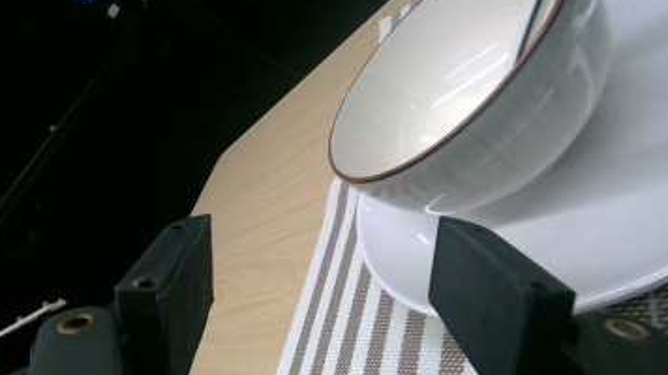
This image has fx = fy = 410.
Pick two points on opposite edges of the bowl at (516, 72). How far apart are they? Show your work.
Actual size ~ 11.1 cm
Edge pixels: (344, 101), (597, 101)
Size in the image = 597 - 344 = 253 px
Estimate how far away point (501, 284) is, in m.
0.073
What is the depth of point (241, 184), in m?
0.606
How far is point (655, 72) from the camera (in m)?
0.154
